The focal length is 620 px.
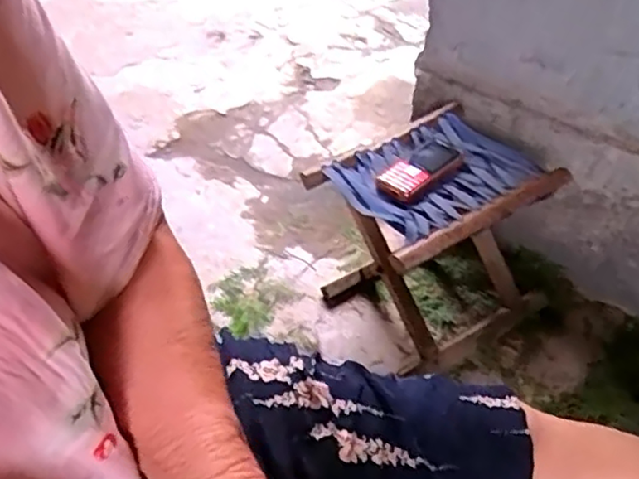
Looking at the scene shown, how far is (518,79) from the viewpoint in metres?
0.821

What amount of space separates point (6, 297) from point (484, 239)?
718 mm

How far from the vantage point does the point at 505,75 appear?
2.734 feet

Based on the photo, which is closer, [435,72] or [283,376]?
[283,376]

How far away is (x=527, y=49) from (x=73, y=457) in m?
0.731

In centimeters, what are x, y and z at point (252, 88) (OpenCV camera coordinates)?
(-15.3, -34.6, 142.3)

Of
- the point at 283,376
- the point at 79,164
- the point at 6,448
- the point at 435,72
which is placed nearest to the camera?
the point at 6,448

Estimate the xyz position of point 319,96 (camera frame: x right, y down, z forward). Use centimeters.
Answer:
(0.0, -32.0, 138.5)

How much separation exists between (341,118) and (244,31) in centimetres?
47.9

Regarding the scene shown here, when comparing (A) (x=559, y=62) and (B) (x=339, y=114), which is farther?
(B) (x=339, y=114)

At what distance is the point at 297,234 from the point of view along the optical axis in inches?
42.35

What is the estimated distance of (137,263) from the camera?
0.324 m

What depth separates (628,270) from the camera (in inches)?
33.26

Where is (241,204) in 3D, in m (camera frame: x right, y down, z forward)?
(-0.141, -0.064, 1.130)

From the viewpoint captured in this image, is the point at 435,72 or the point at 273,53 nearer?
the point at 435,72

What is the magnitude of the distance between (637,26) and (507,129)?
21.4 cm

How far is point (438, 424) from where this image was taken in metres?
0.448

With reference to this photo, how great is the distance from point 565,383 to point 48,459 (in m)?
0.737

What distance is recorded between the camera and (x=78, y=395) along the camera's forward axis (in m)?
0.259

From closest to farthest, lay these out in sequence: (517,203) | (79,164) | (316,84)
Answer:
1. (79,164)
2. (517,203)
3. (316,84)

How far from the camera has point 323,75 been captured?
4.814 ft

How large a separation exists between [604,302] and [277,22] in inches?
45.65

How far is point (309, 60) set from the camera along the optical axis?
151.6 cm
